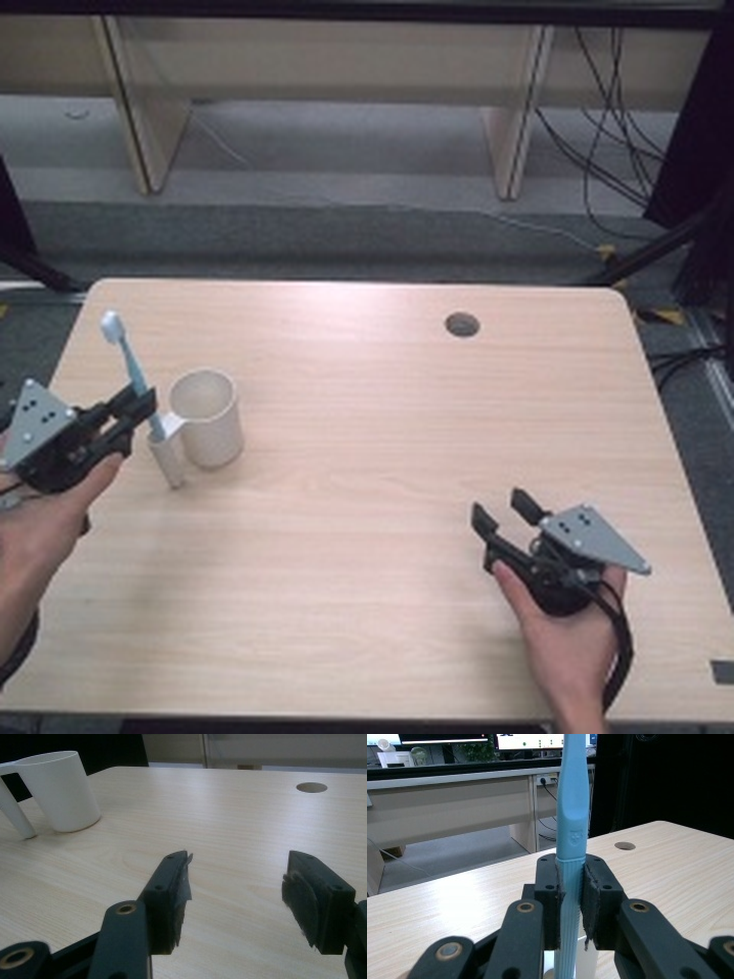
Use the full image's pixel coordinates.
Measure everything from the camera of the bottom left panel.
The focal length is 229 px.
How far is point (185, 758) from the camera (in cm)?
180.9
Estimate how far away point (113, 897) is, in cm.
21.3
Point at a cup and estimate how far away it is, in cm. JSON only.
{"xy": [60, 790], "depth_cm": 29.4}
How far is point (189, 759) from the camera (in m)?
1.799
